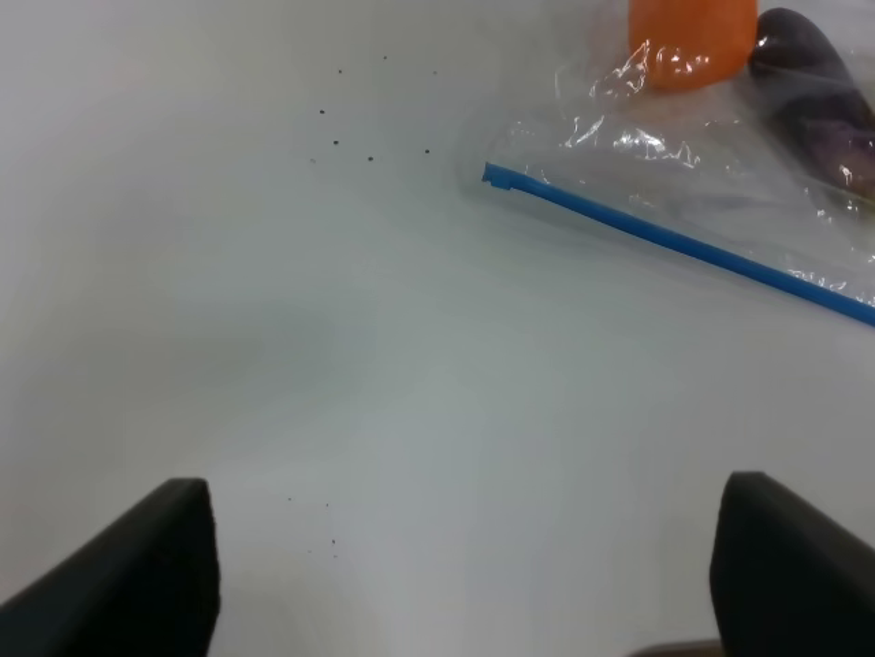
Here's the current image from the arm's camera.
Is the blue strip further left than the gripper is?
No
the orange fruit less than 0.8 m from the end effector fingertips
Yes
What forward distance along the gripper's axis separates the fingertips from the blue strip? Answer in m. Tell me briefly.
0.373 m.
